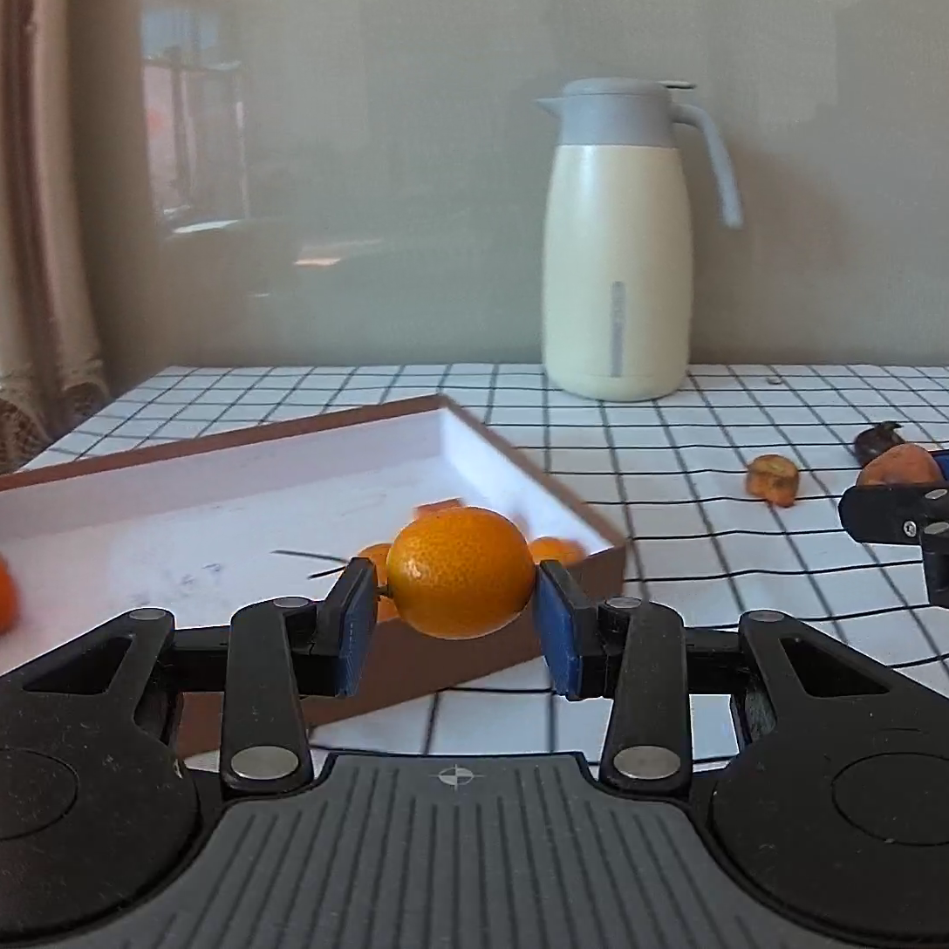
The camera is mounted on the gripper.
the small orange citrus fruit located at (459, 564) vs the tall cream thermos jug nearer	small orange citrus fruit
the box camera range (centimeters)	37.4
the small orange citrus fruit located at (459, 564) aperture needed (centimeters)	3.2
